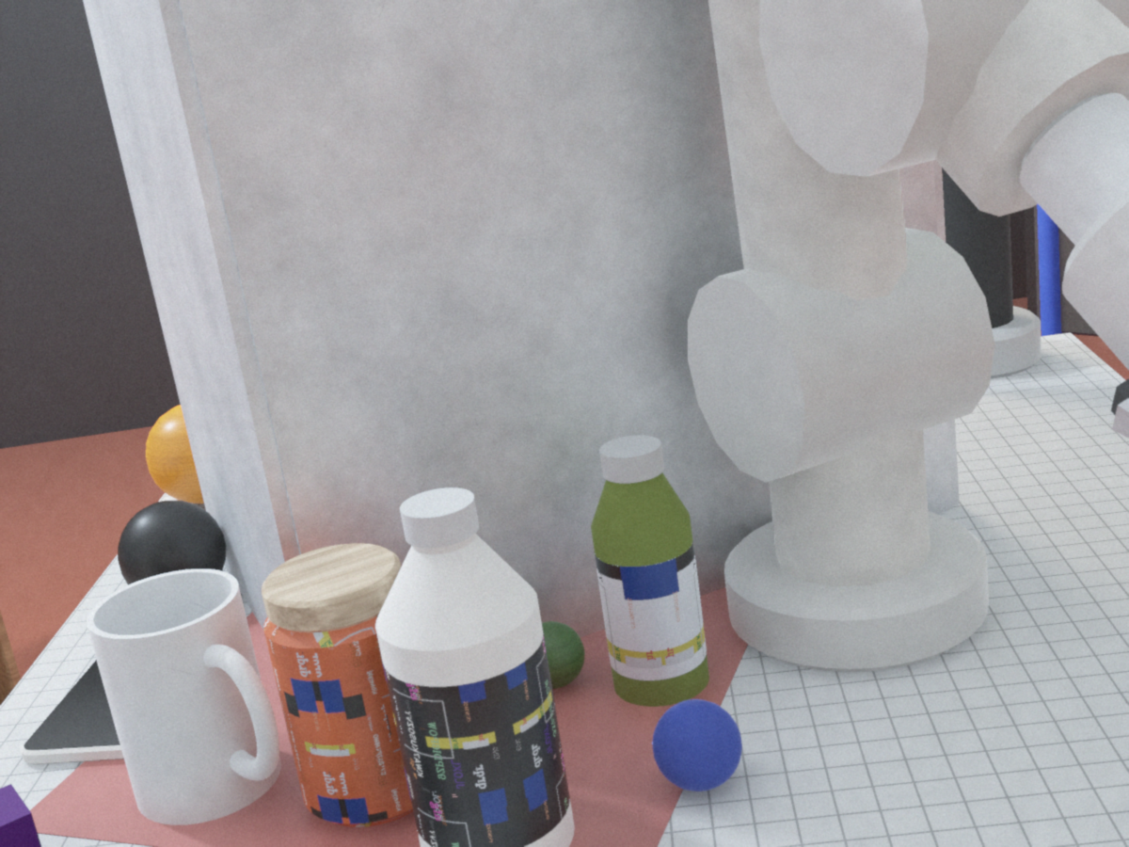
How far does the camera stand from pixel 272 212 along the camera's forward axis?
0.654 m

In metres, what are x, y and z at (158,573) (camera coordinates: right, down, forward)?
(-0.249, 0.092, 0.865)

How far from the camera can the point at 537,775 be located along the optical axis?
0.580 meters

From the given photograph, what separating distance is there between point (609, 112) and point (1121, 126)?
0.282 metres

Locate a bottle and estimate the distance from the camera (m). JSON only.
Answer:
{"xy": [471, 687], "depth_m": 0.556}

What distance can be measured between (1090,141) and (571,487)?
13.54 inches

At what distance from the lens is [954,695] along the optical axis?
675 millimetres

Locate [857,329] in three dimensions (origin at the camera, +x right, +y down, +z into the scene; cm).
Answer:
(13.8, -4.4, 66.3)

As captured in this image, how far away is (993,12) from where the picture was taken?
497 millimetres

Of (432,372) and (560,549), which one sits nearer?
(432,372)

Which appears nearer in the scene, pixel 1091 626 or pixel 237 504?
pixel 1091 626

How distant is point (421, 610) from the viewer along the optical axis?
55.6cm

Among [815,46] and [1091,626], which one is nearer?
[815,46]

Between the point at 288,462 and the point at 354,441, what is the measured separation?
0.034 m

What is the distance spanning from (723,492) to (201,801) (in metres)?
0.324

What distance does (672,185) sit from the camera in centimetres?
73.7

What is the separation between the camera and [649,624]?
68.6 cm

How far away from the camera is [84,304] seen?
3.955m
